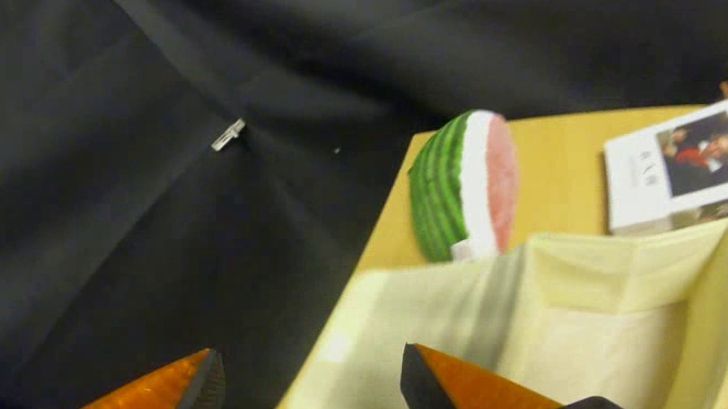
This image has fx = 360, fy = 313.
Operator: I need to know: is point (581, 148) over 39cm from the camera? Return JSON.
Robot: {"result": true}
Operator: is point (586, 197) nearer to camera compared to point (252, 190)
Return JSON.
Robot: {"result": true}
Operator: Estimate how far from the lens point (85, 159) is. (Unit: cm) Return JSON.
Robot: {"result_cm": 59.6}
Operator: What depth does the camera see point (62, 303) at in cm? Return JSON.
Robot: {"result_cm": 53.6}
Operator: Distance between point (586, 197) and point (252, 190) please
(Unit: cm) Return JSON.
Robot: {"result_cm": 78.5}
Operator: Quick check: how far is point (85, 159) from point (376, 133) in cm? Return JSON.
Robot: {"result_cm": 69.9}
